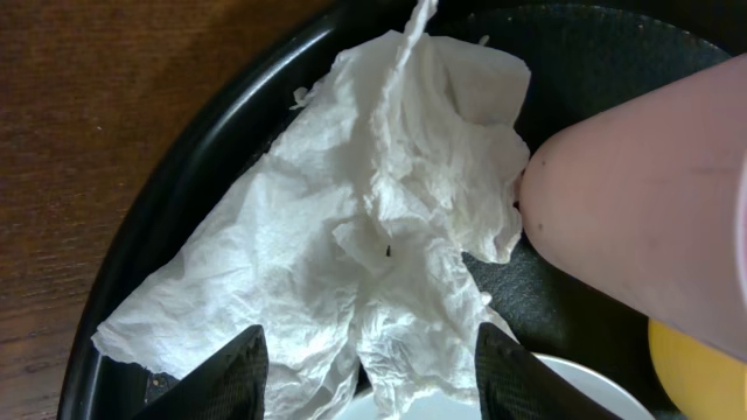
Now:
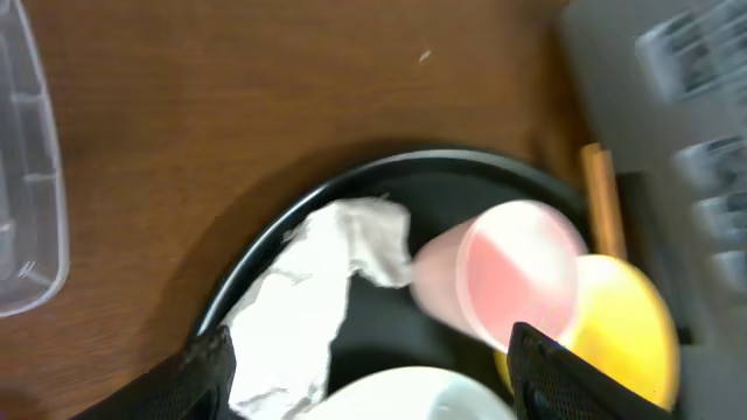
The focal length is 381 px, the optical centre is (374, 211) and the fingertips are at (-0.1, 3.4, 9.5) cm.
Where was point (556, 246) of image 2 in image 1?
out of view
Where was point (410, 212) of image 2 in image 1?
[530, 71]
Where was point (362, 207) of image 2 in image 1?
[450, 40]
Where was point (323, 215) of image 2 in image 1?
[371, 53]
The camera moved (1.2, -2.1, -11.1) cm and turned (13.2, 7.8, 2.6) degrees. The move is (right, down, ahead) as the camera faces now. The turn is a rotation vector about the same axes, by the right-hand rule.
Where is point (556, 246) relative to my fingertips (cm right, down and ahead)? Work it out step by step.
Same point in image 1: out of view, so can't triangulate
Estimated depth ≈ 20.8 cm
Right of the camera = (x - centre x) · depth / focal length = (556 - 374) · 20.8 / 381 = 9.9 cm
Down from the camera = (y - centre y) · depth / focal length = (246 - 211) · 20.8 / 381 = 1.9 cm
From the fingertips = (right, down, depth) - fingertips = (9.9, 1.9, 20.8) - (-0.1, 3.4, 9.5) = (10.0, -1.5, 11.3) cm
Between the fingers? no
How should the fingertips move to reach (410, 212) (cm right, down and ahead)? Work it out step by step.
Same point in image 1: (530, 71)
Lens distortion: small
Without the rotation = (530, 71) rotated by (-13.2, -7.8, -2.6) degrees = (462, 163)
Shift in x = 462 - 410 = 52 px
Pixels from centre = 462 - 374 = 88 px
Depth = (focal length · move right - pixels from centre · move ahead) / shift = (381 · 1.2 - 88 · (-11.1)) / 52 = (457.2 - (-976.8)) / 52 = 1434 / 52 = 27.6 cm
Right of the camera = (x - centre x) · depth / focal length = (410 - 374) · 27.6 / 381 = 2.6 cm
Down from the camera = (y - centre y) · depth / focal length = (212 - 211) · 27.6 / 381 = 0.1 cm
From the fingertips = (right, down, depth) - fingertips = (2.6, 0.1, 27.6) - (-0.1, 3.4, 9.5) = (2.7, -3.3, 18.1) cm
Between the fingers? no
